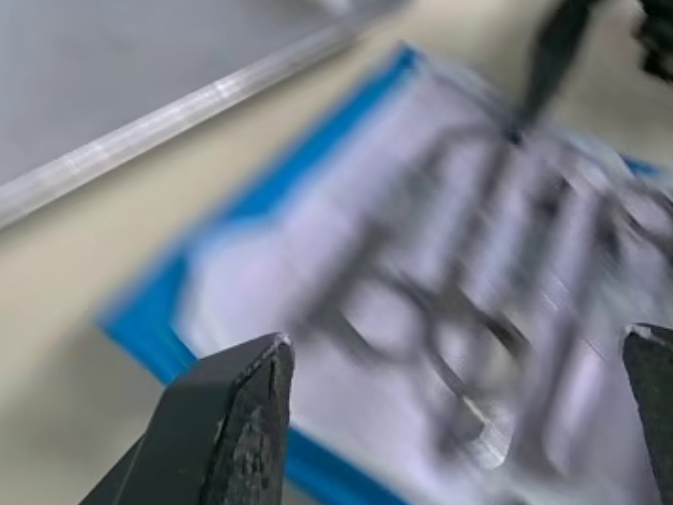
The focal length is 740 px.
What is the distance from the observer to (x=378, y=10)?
11.09 inches

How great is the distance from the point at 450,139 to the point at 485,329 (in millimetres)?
81

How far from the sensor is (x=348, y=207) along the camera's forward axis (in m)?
0.205

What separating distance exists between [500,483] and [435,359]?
33 millimetres

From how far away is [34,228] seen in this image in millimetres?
191

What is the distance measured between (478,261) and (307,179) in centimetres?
5.2

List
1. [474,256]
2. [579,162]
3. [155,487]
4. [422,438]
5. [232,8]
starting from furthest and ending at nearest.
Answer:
1. [232,8]
2. [579,162]
3. [474,256]
4. [422,438]
5. [155,487]

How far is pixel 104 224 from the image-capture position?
19.6cm

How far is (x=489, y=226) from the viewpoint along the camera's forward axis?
207 millimetres

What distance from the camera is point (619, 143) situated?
259mm

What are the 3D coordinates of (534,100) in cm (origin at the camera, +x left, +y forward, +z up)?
(-6.6, 24.3, 5.1)

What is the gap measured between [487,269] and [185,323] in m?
0.082

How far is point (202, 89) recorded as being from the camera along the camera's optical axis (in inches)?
9.19

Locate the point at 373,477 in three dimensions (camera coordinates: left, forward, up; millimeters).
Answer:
(-7, 144, -44)

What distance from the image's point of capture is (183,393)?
7.7 centimetres

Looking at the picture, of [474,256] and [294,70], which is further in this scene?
[294,70]

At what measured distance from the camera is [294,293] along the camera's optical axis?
177 millimetres

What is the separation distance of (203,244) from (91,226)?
39 millimetres

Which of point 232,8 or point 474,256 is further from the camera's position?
point 232,8

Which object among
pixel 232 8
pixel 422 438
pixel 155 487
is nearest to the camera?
pixel 155 487

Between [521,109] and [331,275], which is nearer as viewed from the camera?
[331,275]

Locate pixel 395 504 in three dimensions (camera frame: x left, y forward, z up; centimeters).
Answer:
(-1.1, 14.1, -4.9)

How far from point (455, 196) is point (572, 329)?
2.20 inches
